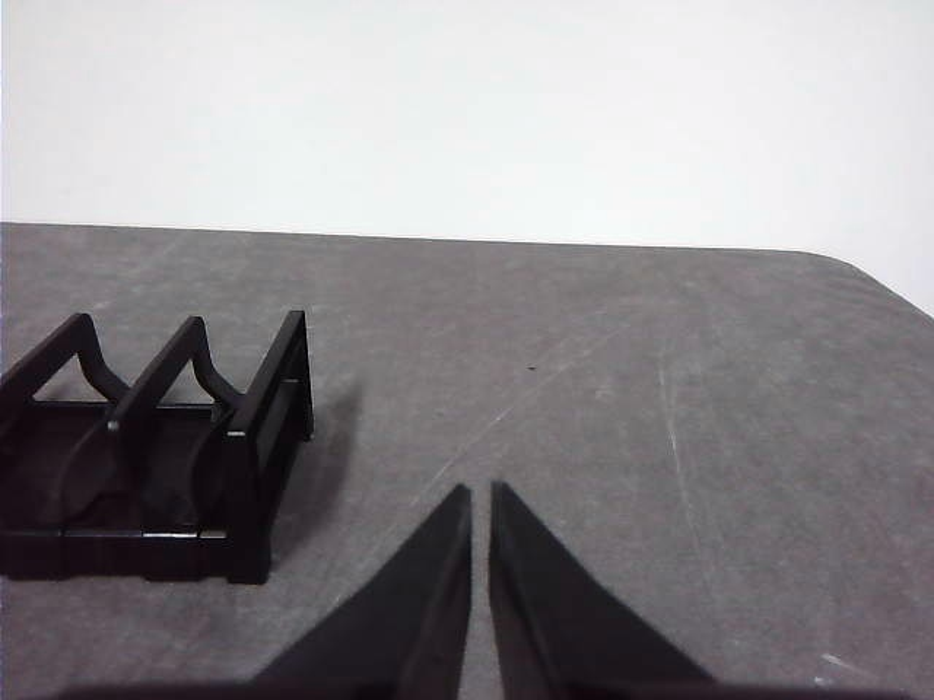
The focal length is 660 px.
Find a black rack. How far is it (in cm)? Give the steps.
Pixel: (124, 484)
Edges: (156, 358), (156, 578)
Apparent span = 578 - 358 = 220 px
True span ≈ 9.5 cm
Depth = focal length × true span / apparent span = 660 × 9.5 / 220 = 28.5 cm
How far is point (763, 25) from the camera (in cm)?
63.3
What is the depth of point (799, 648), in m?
0.27
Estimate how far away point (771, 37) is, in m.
0.64
